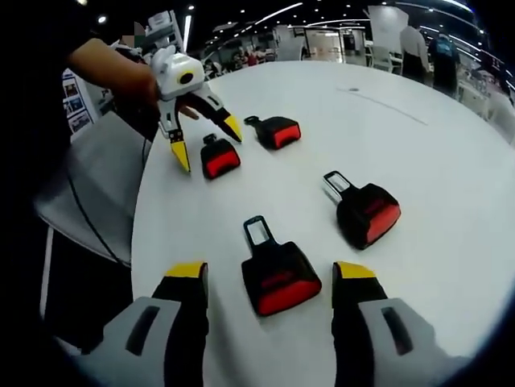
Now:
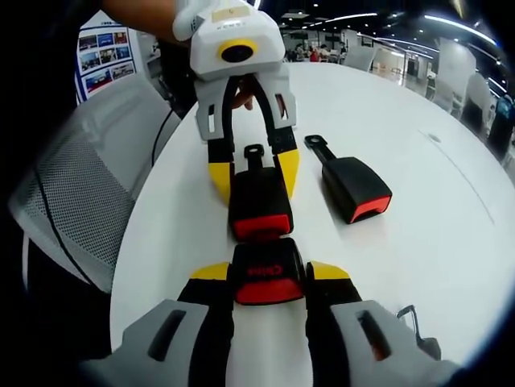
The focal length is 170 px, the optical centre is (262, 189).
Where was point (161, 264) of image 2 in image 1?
[164, 217]
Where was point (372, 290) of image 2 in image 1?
[306, 176]
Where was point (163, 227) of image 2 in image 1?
[161, 198]
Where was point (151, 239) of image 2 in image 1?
[153, 208]
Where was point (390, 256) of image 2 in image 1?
[315, 158]
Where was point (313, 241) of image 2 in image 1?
[257, 165]
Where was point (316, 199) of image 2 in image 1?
[255, 147]
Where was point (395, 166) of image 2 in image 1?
[314, 115]
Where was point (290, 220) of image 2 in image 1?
[237, 155]
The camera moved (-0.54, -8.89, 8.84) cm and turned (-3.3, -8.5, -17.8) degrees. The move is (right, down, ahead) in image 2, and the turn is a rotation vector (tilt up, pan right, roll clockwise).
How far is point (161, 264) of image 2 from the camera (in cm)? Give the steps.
Match in image 1: (164, 217)
Lens distortion: too large to triangulate
Estimated depth ≈ 13.8 cm
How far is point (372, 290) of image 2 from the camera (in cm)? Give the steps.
Match in image 1: (306, 176)
Lens distortion: too large to triangulate
Estimated depth ≈ 10.0 cm
